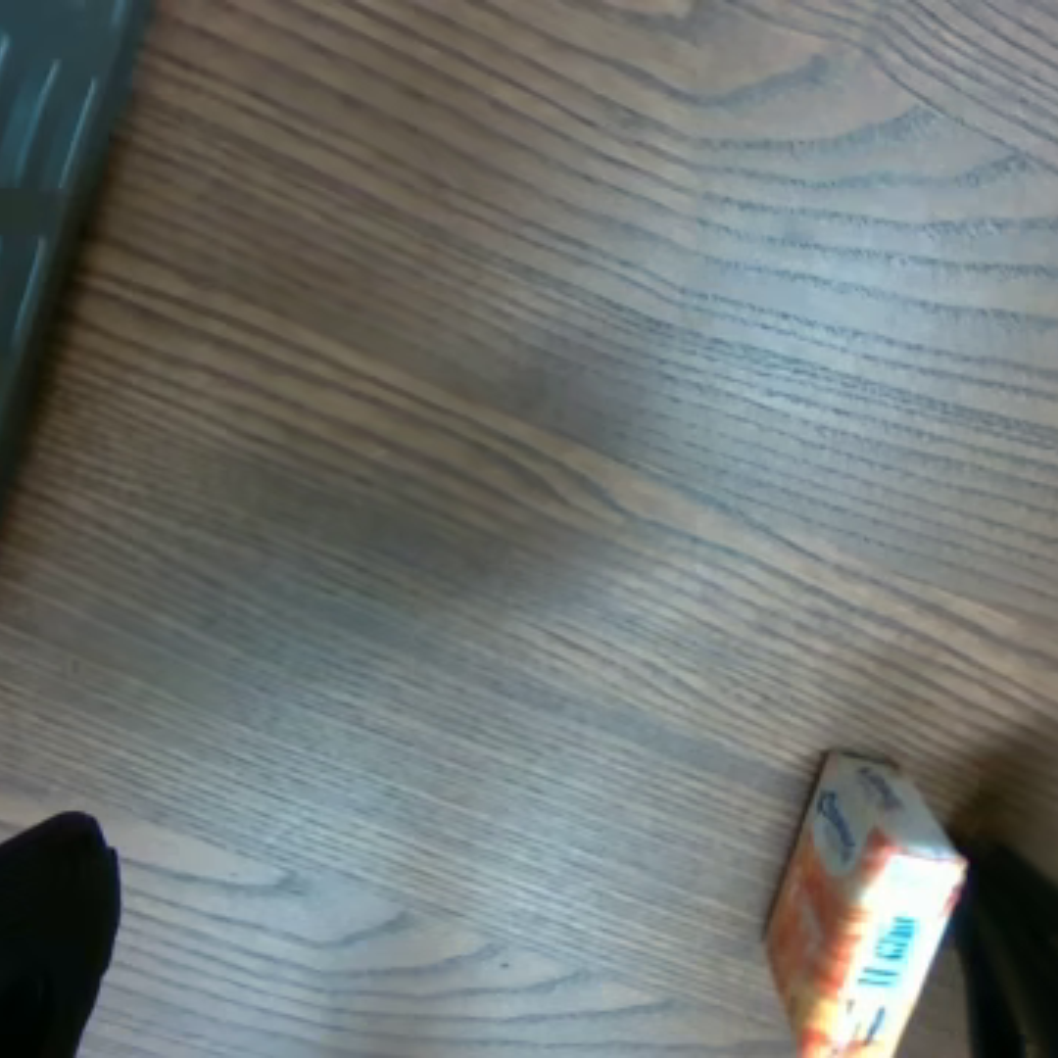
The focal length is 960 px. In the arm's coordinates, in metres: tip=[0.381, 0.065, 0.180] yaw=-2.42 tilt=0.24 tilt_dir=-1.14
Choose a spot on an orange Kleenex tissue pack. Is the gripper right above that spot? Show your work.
Orange Kleenex tissue pack: at (874, 871)
Going straight down, the gripper lands at: (558, 505)
Gap right in the image ≈ 0.083 m
Gap up in the image ≈ -0.089 m
Image right, in the arm's axes = (cos(yaw), sin(yaw)) = (cos(-2.42), sin(-2.42)) = (-0.751, -0.661)
Image up, in the arm's axes = (-sin(yaw), cos(yaw)) = (0.661, -0.751)
Move = gap right × image right + gap up × image up = 0.083 × (-0.751, -0.661) + (-0.089) × (0.661, -0.751) = (-0.121, 0.012) m
Goal = tip + move = (0.381, 0.065) + (-0.121, 0.012) = (0.260, 0.077) m
Length of the move = √((-0.121)² + 0.012²) = 0.122 m
Lined up (within 0.02 m)? 0.122 ≥ 0.02, so no
